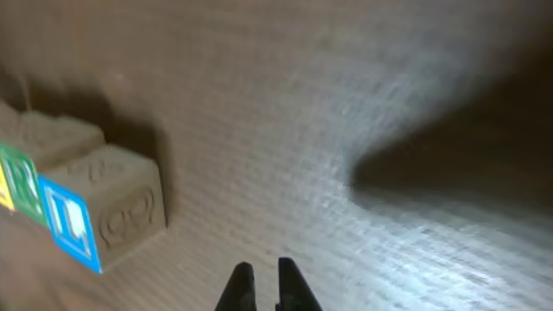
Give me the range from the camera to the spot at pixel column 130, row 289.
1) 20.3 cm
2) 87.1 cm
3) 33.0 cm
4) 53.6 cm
1) 20.3 cm
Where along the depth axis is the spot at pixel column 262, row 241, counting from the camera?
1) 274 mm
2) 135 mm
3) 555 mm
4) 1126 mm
2) 135 mm
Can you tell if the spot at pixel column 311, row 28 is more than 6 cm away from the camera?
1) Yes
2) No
1) Yes
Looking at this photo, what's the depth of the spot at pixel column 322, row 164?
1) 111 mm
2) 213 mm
1) 111 mm
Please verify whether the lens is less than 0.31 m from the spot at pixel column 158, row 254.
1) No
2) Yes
2) Yes
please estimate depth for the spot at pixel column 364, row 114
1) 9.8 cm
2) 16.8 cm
1) 9.8 cm
